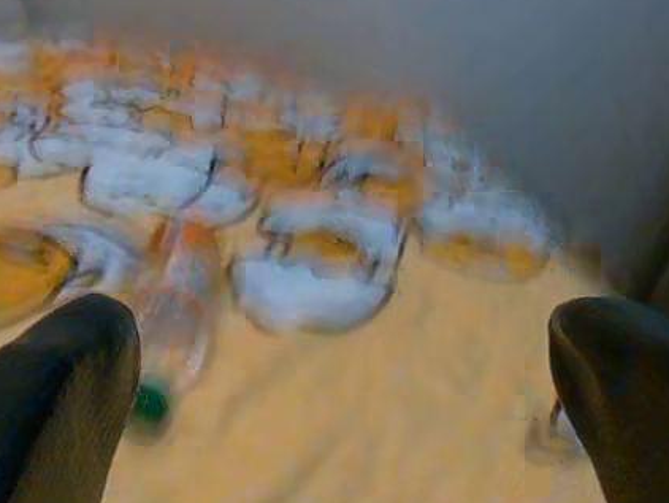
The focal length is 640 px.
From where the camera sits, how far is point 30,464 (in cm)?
6.0

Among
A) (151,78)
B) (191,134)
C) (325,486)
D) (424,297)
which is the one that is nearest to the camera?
(325,486)

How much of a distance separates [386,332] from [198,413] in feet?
0.526

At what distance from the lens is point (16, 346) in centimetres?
7.5

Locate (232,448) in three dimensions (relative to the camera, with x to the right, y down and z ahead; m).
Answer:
(-0.053, 0.103, 0.331)

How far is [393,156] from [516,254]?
11.15 inches

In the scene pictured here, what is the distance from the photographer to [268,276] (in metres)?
0.488

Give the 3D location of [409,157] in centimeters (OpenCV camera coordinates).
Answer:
(10.2, -12.8, 89.2)

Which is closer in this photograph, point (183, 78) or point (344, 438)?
point (344, 438)

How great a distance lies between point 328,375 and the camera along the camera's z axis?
0.401 metres

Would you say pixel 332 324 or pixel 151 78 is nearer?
pixel 332 324

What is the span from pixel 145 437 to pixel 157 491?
34 millimetres

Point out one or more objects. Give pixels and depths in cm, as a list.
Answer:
- bottle [172,314]: 39.0 cm

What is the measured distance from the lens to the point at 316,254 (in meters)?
0.539

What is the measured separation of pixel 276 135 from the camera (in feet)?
2.875

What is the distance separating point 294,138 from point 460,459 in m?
0.590

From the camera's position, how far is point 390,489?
0.335 metres

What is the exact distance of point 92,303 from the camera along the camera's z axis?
0.305 feet
